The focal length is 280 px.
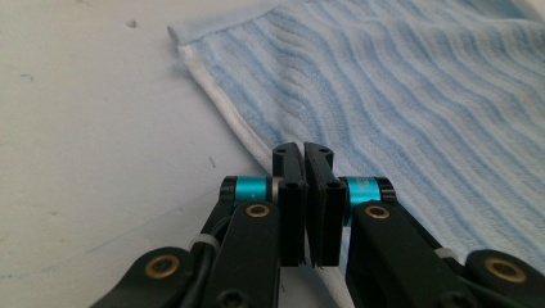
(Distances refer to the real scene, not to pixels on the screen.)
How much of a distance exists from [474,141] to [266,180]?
0.441ft

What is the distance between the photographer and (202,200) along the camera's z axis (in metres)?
0.113

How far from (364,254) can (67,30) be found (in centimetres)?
18.2

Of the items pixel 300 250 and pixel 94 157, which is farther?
pixel 94 157

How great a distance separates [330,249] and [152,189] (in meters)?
0.074

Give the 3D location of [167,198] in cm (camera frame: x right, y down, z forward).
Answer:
(-4.2, 1.8, 11.1)

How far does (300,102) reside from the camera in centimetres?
14.9

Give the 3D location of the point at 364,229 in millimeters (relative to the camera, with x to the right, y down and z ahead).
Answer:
(22, 18, 67)

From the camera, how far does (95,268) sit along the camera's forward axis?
0.311ft

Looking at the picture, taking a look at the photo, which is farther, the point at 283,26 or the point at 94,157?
the point at 283,26

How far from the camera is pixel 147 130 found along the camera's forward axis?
4.95 inches

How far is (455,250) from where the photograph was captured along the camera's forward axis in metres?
0.110

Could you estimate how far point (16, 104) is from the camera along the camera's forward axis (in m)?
0.122

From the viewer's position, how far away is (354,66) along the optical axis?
172 millimetres

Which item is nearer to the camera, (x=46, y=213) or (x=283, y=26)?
(x=46, y=213)

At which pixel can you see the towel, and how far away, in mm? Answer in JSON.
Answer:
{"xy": [417, 96], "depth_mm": 166}

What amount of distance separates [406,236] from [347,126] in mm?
90

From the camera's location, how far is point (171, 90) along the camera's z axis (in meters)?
0.140
